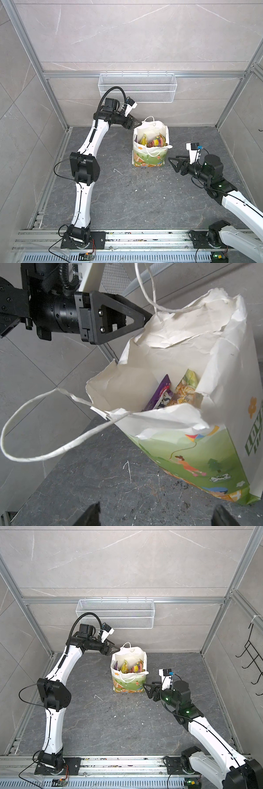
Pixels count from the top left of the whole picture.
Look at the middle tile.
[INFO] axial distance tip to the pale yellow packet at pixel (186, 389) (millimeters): 226
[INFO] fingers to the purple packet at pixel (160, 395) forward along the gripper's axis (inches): 9
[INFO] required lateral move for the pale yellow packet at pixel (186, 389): right
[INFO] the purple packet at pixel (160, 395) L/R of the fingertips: right
